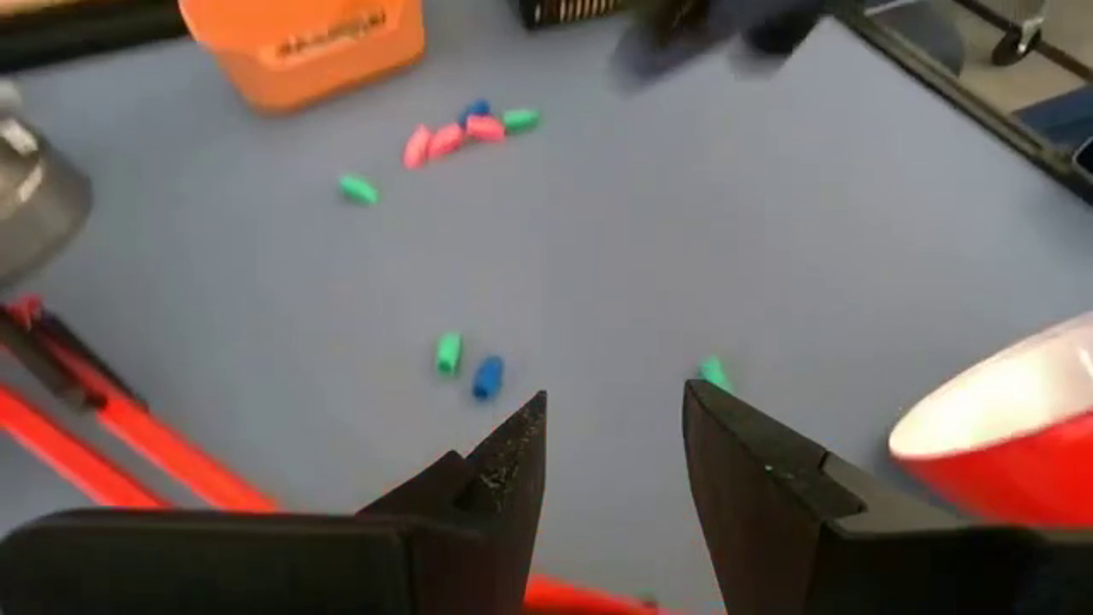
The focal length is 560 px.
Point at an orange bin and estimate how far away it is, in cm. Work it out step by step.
Pixel: (366, 31)
Opposite edges: (216, 55), (420, 55)
Size in pixels = 420 - 216 = 204 px
Actual size: about 13.7 cm
Depth = focal length * actual size / size in pixels = 560 * 13.7 / 204 = 37.6 cm
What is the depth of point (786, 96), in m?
0.386
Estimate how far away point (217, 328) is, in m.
0.293
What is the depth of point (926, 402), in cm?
25.0
